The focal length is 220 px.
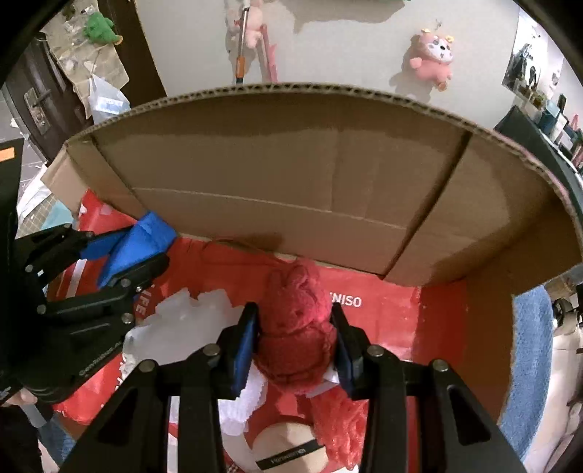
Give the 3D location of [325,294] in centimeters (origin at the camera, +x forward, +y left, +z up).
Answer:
(11.1, -1.7, -2.2)

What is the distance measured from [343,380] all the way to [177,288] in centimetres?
15.6

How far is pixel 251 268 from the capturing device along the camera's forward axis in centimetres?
17.8

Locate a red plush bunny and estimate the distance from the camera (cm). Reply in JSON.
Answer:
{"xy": [295, 328], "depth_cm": 9.4}

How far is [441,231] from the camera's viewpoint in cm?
9.8

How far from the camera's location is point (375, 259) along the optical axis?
145 mm

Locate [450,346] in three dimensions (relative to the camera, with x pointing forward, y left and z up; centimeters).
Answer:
(12.0, -11.4, -6.8)

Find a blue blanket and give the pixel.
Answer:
(528, 364)

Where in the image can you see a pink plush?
(434, 60)

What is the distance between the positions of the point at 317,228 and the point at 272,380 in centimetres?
8.7

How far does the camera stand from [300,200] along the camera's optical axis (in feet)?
0.370

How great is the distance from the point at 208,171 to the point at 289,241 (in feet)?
0.239

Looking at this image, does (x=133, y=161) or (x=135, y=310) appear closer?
(x=133, y=161)

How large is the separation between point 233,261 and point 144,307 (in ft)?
0.324

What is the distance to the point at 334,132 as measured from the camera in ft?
0.234

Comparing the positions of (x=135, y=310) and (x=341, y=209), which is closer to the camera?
(x=341, y=209)

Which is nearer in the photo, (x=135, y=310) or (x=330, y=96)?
(x=330, y=96)

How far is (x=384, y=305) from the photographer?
0.516 ft

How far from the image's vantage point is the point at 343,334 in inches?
3.54

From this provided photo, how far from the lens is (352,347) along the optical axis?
0.081m

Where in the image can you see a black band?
(290, 451)
